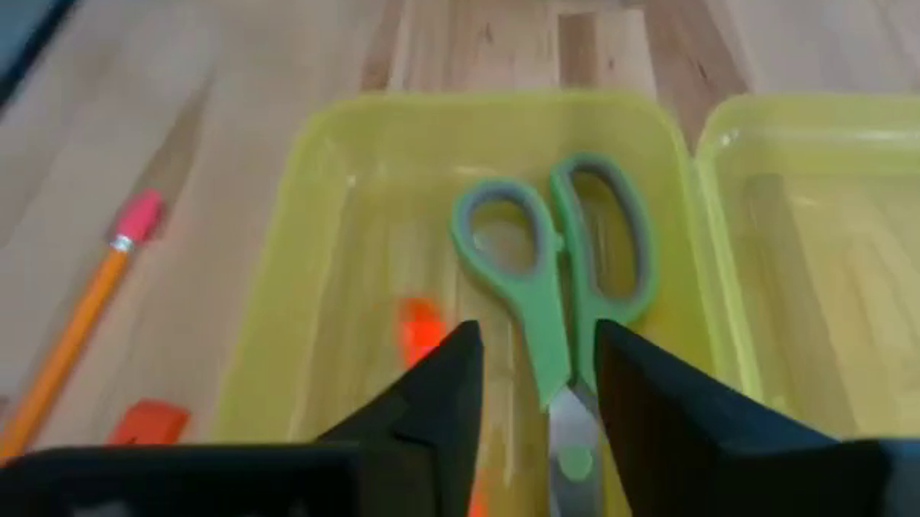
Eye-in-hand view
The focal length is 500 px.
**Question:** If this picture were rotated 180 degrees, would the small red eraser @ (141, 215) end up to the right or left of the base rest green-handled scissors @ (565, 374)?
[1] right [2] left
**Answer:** 1

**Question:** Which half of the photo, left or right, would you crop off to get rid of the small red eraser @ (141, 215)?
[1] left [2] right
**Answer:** 1

